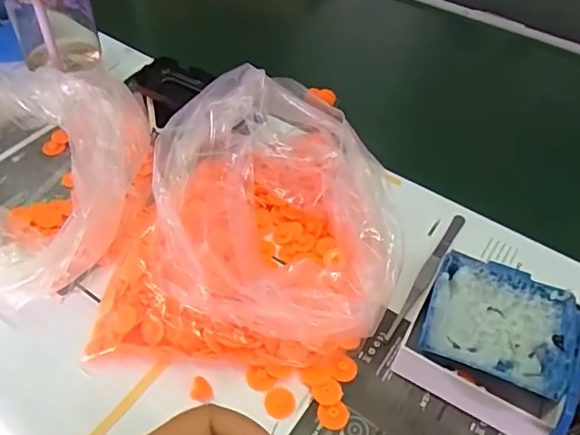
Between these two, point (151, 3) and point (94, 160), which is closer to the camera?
point (94, 160)

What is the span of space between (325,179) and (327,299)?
0.115m

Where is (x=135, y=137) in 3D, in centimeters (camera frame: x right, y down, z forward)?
(-13.7, -7.1, 45.2)

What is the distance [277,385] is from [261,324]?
47 millimetres

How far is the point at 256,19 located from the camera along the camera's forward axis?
4.230 feet

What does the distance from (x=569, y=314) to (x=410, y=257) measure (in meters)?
0.130

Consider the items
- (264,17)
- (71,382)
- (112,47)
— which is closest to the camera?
(71,382)

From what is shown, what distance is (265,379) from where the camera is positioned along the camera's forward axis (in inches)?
15.31

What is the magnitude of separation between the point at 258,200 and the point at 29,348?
22.8cm

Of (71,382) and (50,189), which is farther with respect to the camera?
(50,189)

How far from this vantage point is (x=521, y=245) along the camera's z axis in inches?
19.03

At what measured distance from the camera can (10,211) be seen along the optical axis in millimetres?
465

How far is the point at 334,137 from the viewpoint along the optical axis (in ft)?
1.531

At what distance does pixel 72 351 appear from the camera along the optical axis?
395 mm

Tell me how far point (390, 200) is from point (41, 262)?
0.286 metres

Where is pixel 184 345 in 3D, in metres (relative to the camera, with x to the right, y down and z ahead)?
(-0.079, 0.095, 0.382)

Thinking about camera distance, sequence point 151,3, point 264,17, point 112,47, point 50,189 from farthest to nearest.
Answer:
point 264,17, point 151,3, point 112,47, point 50,189

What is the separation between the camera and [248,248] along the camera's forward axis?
42.8 cm

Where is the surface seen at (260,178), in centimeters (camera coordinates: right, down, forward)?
(-2.9, -3.7, 49.3)

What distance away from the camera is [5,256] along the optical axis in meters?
0.411

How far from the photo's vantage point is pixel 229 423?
26.6 centimetres

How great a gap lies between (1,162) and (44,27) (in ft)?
0.465

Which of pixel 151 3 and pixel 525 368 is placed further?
pixel 151 3
